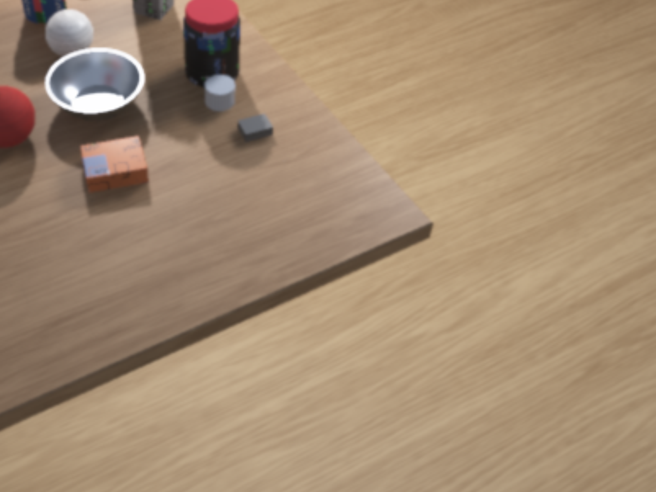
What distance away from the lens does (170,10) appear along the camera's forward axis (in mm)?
1260

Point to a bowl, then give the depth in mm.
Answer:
[95, 84], 1138 mm

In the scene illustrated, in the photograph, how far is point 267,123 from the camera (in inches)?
43.53

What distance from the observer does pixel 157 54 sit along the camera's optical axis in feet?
3.92

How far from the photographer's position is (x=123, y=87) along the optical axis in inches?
44.57

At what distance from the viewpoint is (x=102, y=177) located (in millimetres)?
1010

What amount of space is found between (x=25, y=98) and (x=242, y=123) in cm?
26.9

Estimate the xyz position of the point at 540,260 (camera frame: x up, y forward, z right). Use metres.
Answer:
(-0.033, 2.221, 0.510)

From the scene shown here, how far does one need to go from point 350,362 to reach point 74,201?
42.36 inches

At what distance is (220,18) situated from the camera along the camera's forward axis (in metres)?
1.08

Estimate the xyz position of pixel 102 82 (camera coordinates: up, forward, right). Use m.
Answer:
(0.217, 1.139, -0.299)

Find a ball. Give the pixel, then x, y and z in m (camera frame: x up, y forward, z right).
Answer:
(69, 33), at (0.281, 1.128, -0.341)

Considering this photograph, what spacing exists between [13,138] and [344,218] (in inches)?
16.01

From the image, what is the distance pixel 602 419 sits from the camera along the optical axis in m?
1.96

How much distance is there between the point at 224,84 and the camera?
1124 mm
